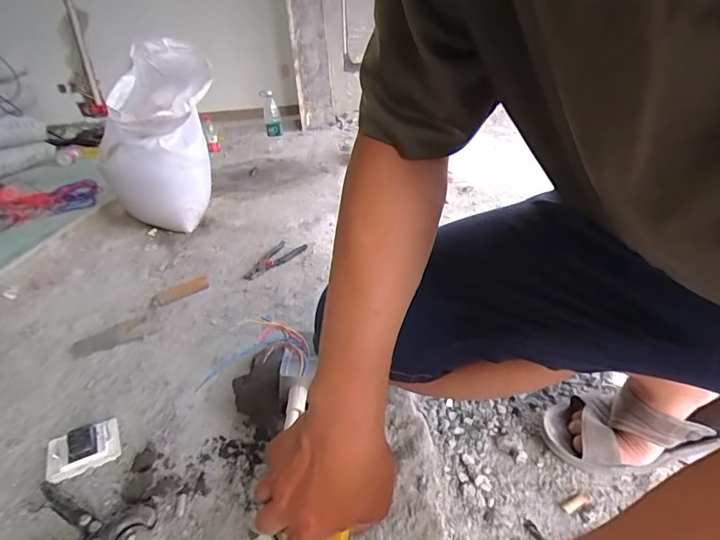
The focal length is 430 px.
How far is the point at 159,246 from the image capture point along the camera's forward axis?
119.4cm

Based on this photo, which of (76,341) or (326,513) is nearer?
(326,513)

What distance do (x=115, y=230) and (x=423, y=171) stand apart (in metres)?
1.254

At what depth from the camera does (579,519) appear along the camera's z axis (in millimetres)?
471

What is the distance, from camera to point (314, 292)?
0.912 m

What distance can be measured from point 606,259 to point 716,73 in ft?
0.776

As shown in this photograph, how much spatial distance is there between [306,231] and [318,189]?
1.381 feet

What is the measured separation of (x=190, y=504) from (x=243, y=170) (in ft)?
5.501

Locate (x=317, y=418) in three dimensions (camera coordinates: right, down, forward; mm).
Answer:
(-30, 105, 305)

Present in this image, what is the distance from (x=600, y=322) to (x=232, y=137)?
233.6 centimetres

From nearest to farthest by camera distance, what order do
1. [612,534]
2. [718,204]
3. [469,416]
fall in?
1. [718,204]
2. [612,534]
3. [469,416]

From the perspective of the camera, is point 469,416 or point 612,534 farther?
point 469,416

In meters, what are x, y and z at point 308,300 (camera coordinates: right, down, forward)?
(-0.107, 0.063, 0.883)

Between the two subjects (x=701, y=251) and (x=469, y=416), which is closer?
(x=701, y=251)

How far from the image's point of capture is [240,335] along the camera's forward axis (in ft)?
2.543

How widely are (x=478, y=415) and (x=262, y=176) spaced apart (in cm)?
152.3

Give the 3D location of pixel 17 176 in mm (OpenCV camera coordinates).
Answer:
(-1335, -366, 1671)

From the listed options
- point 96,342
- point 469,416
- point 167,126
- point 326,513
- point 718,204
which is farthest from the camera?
point 167,126

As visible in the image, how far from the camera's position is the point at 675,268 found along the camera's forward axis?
259 millimetres

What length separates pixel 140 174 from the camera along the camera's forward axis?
118.7 cm

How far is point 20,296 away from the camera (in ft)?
3.188

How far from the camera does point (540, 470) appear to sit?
1.736 ft

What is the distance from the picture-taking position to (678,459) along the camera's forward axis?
509 mm
